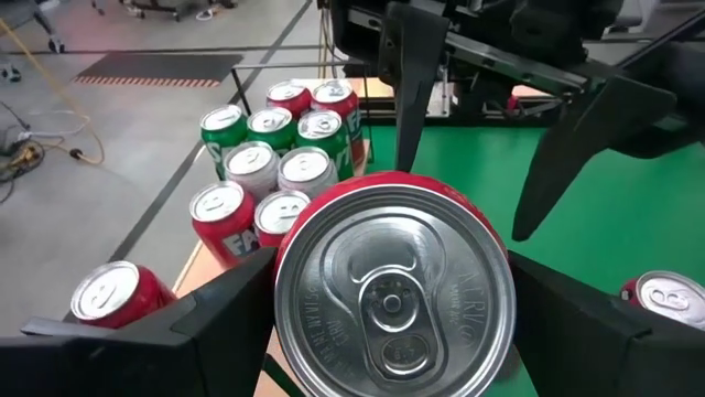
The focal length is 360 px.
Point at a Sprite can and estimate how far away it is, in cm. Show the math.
Pixel: (324, 133)
Endpoints: (301, 116), (351, 157)
Apparent size = √((351 - 301)² + (157 - 116)²) = 65 px
Real size ≈ 7.6 cm
Depth = focal length × real size / apparent size = 360 × 7.6 / 65 = 42.1 cm
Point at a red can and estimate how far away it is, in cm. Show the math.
Pixel: (221, 204)
Endpoints: (201, 241), (253, 200)
Apparent size = √((253 - 201)² + (241 - 200)²) = 66 px
Real size ≈ 6.4 cm
Depth = focal length × real size / apparent size = 360 × 6.4 / 66 = 34.9 cm
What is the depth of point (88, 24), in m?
3.716
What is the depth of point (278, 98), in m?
0.473
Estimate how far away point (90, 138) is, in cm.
231.8
